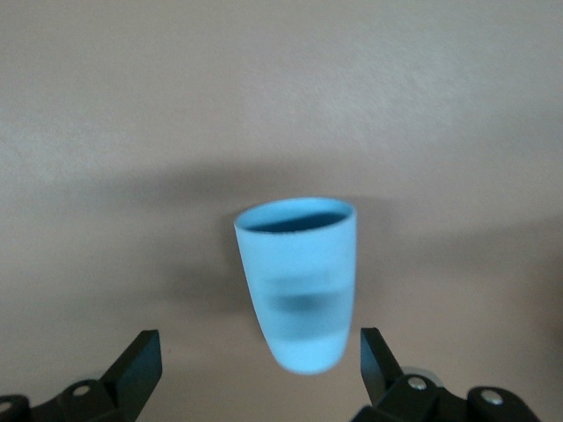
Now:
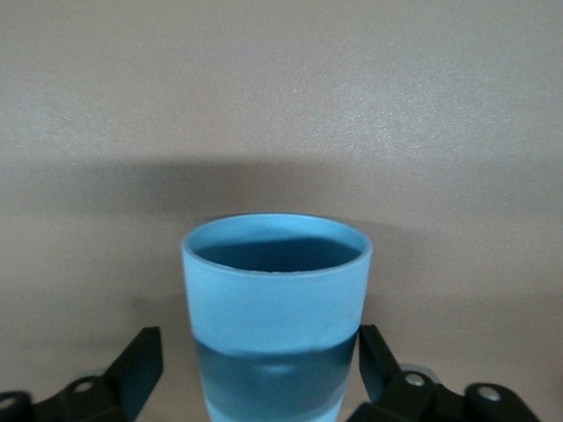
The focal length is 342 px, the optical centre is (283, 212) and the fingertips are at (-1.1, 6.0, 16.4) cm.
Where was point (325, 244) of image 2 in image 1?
[326, 216]
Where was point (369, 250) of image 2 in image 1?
[354, 216]
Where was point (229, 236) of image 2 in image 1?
[257, 218]
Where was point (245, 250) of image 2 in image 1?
[273, 227]
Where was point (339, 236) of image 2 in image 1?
[335, 208]
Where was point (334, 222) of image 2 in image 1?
[331, 199]
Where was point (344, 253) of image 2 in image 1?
[340, 221]
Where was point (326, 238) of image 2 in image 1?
[327, 212]
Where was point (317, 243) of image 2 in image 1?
[321, 216]
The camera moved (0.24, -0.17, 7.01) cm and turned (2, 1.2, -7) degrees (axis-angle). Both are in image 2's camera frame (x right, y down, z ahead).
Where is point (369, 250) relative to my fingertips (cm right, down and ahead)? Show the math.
Match in image 1: (354, 216)
Lens distortion: small
Without the rotation = (354, 216) rotated by (-2, -1.2, 7) degrees = (345, 236)
Shift in x = 345 - 369 = -24 px
Pixels from centre = 345 - 283 = 62 px
Depth = (focal length × move right - pixels from centre × move ahead) / shift = (342 × 0.24 - 62 × 7.01) / (-24) = (82.08 - 434.62) / (-24) = -352.54 / (-24) = 14.7 cm
Right of the camera = (x - centre x) × depth / focal length = (369 - 283) × 14.7 / 342 = 3.7 cm
Down from the camera = (y - centre y) × depth / focal length = (250 - 212) × 14.7 / 342 = 1.6 cm
From the fingertips = (right, down, depth) - fingertips = (3.7, 1.6, 14.7) - (-1.1, 6.0, 16.4) = (4.8, -4.4, -1.7) cm
Between the fingers? no
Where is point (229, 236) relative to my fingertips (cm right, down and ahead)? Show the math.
Match in image 1: (257, 218)
Lens distortion: small
Without the rotation = (257, 218) rotated by (-2, -1.2, 7) degrees = (248, 226)
Shift in x = 248 - 229 = 19 px
Pixels from centre = 248 - 283 = -35 px
Depth = (focal length × move right - pixels from centre × move ahead) / shift = (342 × 0.24 - (-35) × 7.01) / 19 = (82.08 - (-245.35)) / 19 = 327.43 / 19 = 17.2 cm
Right of the camera = (x - centre x) × depth / focal length = (229 - 283) × 17.2 / 342 = -2.7 cm
Down from the camera = (y - centre y) × depth / focal length = (236 - 212) × 17.2 / 342 = 1.2 cm
From the fingertips = (right, down, depth) - fingertips = (-2.7, 1.2, 17.2) - (-1.1, 6.0, 16.4) = (-1.6, -4.8, 0.8) cm
Between the fingers? no
